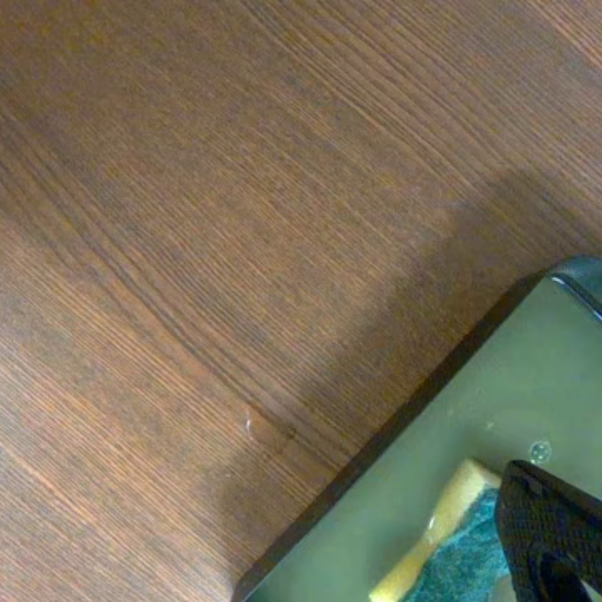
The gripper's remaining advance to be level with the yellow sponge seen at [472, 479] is 15.0 cm.
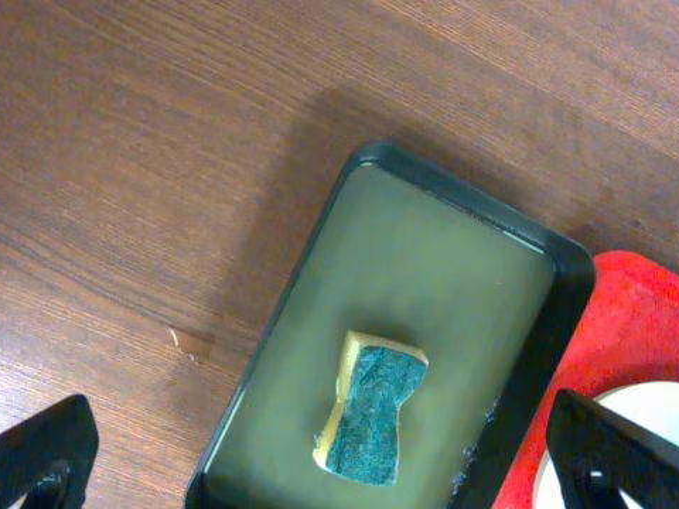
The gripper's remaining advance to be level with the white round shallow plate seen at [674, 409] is 19.5 cm.
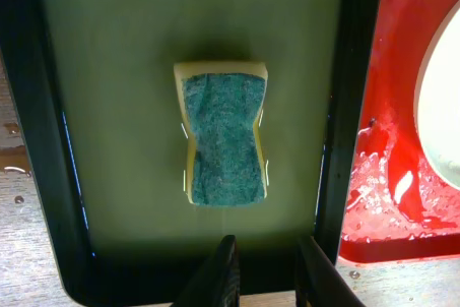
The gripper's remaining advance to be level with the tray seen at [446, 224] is 16.4 cm.
